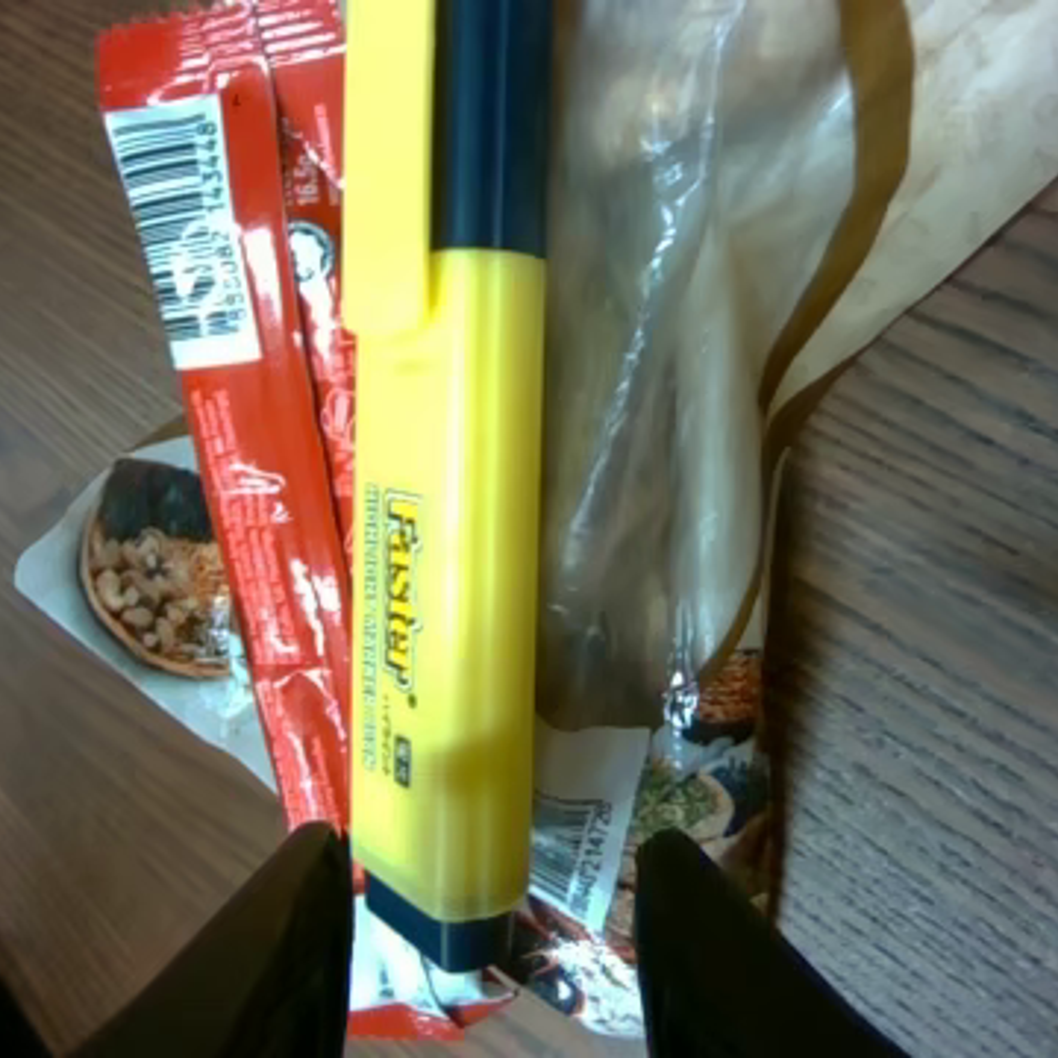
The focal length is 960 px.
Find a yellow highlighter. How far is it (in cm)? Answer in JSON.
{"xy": [448, 57], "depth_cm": 9.5}
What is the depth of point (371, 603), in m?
0.111
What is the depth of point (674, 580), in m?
0.117
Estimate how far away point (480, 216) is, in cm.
9.7
